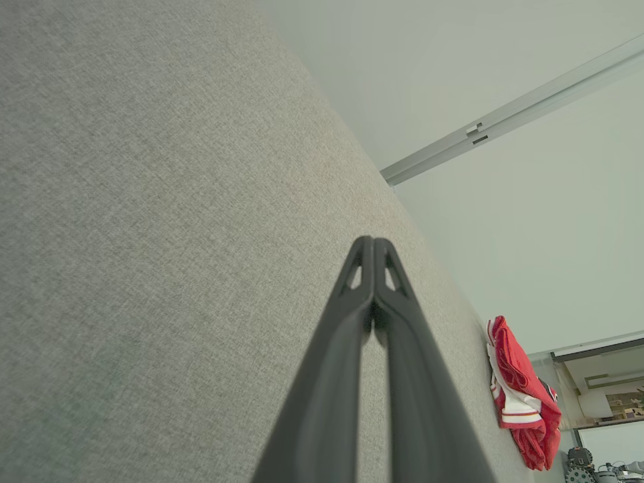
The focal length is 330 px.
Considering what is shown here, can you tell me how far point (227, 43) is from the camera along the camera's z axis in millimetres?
265

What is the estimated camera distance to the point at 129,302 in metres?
0.154

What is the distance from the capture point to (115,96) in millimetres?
178

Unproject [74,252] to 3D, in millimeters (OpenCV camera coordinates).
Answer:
(-101, 4, 145)

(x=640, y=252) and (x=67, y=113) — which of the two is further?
(x=640, y=252)

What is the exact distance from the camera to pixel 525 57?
0.557m

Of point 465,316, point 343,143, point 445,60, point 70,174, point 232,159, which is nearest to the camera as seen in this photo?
point 70,174

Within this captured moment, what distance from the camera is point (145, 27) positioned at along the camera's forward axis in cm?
20.8

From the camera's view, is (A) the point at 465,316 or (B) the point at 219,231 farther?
(A) the point at 465,316

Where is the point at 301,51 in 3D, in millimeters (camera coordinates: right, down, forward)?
(-40, -377, 642)

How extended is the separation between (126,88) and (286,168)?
114 millimetres

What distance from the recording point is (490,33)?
0.546 meters

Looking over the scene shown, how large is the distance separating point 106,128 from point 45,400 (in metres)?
0.121

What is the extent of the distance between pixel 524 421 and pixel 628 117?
63.9cm

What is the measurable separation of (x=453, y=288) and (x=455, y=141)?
36.2cm

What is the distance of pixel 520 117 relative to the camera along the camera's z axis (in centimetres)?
63.0

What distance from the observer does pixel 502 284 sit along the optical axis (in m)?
0.965
